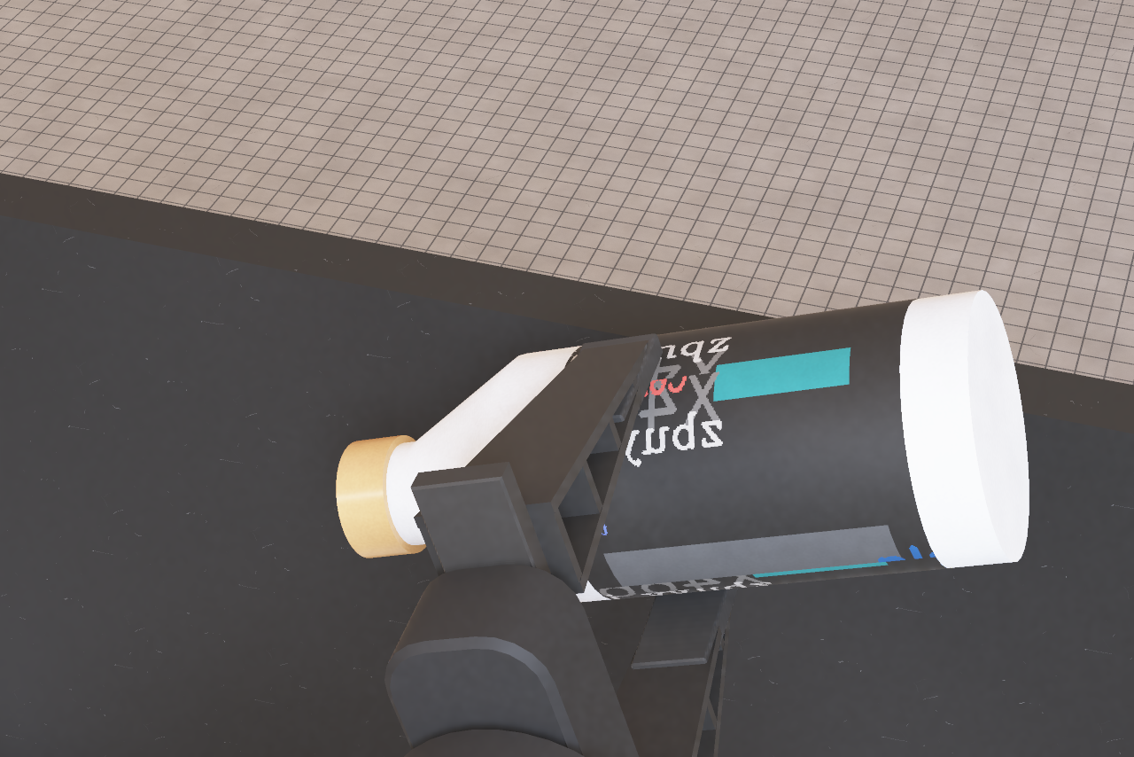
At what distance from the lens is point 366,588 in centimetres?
67.5

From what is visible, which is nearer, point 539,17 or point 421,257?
point 421,257

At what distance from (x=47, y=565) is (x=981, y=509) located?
359 mm

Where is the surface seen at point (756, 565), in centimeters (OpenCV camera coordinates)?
(4.3, 4.3, 50.1)

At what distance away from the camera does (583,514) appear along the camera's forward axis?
0.45m

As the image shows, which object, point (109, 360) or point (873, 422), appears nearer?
point (873, 422)

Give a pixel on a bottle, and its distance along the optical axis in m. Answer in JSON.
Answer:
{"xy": [769, 453], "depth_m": 0.487}

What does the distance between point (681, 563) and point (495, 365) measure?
11.8cm

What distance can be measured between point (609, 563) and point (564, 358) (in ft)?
0.17

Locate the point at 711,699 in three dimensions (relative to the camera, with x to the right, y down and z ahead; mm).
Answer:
(34, 75, 513)

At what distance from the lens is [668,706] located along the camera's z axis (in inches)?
19.73

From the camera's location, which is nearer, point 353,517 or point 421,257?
point 353,517

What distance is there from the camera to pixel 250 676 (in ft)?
2.36

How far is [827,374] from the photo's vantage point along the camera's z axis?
48.6 centimetres

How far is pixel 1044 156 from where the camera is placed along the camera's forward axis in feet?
8.68

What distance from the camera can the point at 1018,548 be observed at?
19.73 inches

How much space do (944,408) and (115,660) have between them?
364 millimetres

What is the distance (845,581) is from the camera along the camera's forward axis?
1.995 ft
